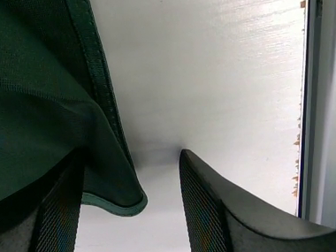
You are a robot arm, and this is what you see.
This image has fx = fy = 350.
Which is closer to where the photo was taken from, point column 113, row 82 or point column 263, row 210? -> point column 263, row 210
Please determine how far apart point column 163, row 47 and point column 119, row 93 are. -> 25 millimetres
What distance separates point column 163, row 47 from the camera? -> 121 millimetres
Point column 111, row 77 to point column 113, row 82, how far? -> 2 millimetres
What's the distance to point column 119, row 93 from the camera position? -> 131 millimetres
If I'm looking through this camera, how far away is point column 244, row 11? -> 115 millimetres
